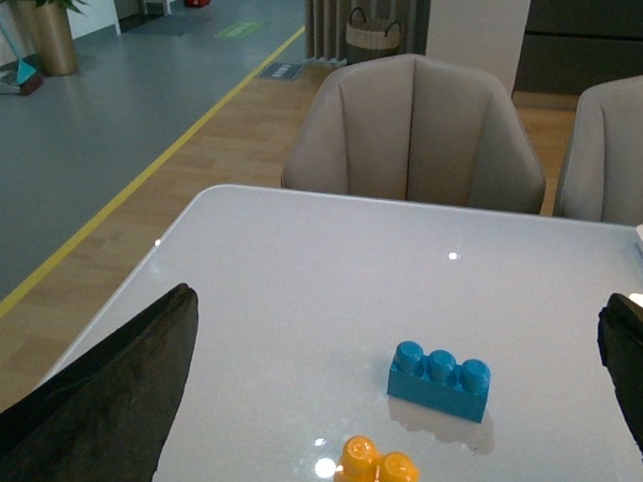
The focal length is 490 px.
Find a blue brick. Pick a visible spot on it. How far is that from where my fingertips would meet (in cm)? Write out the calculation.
Where the fingertips would meet: pixel (394, 305), depth ~ 10.2 cm
Blue brick: pixel (430, 380), depth ~ 45.6 cm
Forward = object depth - fingertip depth = 45.6 - 10.2 = 35.4 cm
Right of the fingertips ~ 6.5 cm
Down from the fingertips ~ 14.5 cm
Distance = sqrt(forward**2 + right**2 + down**2) = sqrt(35.4**2 + 6.5**2 + 14.5**2) = 38.8 cm
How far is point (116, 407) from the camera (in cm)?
7.1
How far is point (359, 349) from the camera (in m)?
0.546
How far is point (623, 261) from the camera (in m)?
0.708
